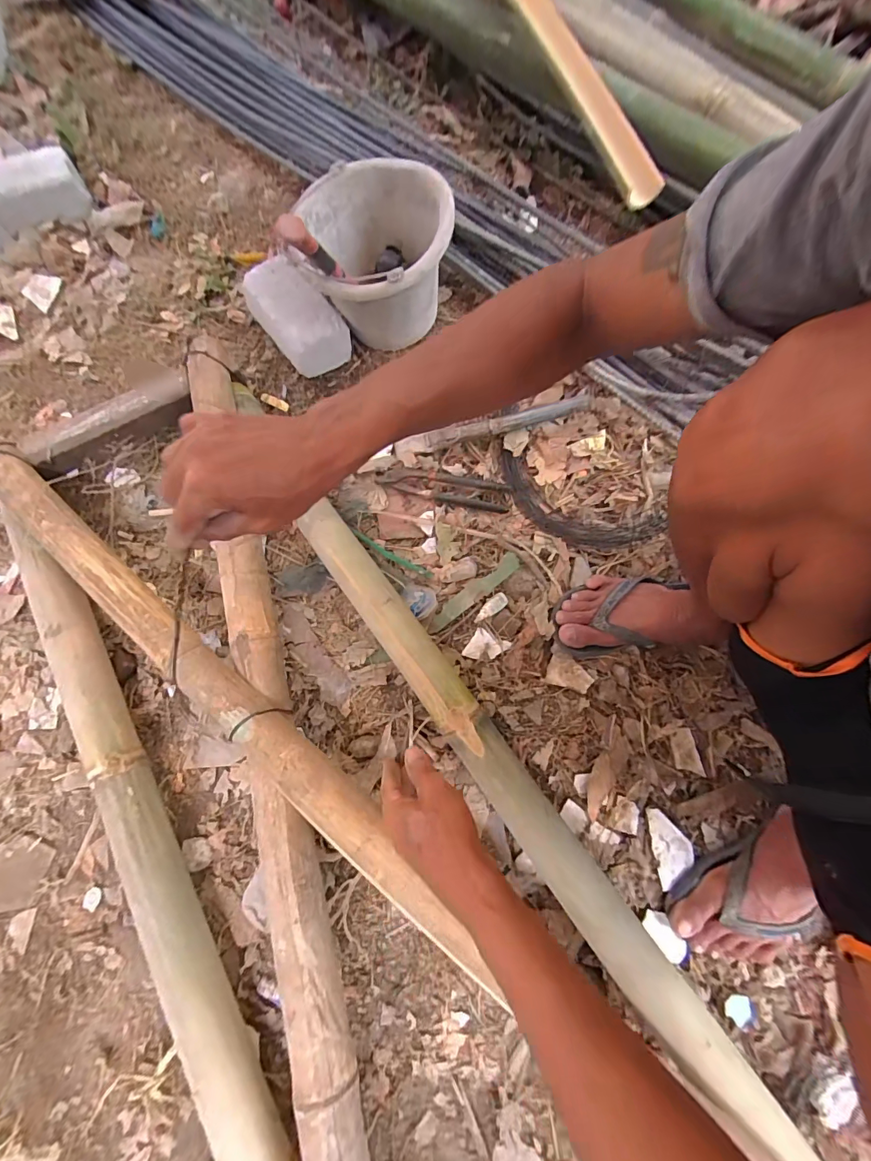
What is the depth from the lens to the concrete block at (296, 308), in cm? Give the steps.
Opposite edges: (256, 265), (338, 369)
Physical size across the view ≈ 23.2 cm
Size in the image = sqrt((338 - 256)^2 + (369 - 265)^2) = 132 px
Focal length ≈ 410 px
Distance from the camera = focal length * physical size / size in the image = 410 * 23.2 / 132 = 72.1 cm
